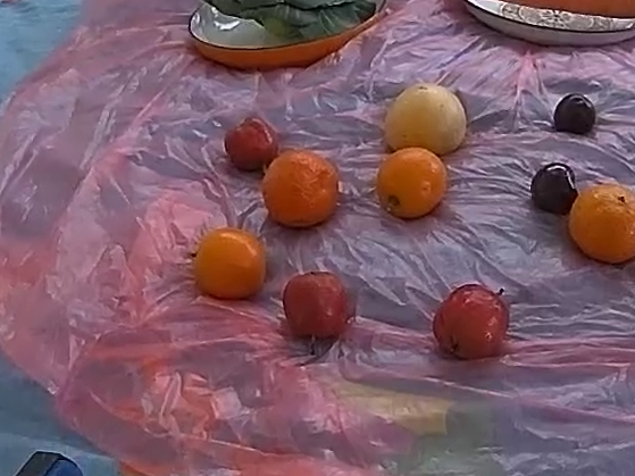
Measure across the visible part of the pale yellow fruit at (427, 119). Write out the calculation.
Real size ≈ 5.3 cm
Edge pixels: (385, 114), (468, 124)
Size in pixels = √((468 − 385)² + (124 − 114)²) = 84 px
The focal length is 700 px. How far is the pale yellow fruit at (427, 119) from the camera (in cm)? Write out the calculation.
Depth = focal length × real size ÷ size in pixels = 700 × 5.3 ÷ 84 = 44.2 cm
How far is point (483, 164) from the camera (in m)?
0.42
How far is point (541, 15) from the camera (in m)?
0.57
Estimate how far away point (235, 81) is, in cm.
51.0
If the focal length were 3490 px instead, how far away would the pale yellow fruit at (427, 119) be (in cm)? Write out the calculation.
Depth = focal length × real size ÷ size in pixels = 3490 × 5.3 ÷ 84 = 220.2 cm
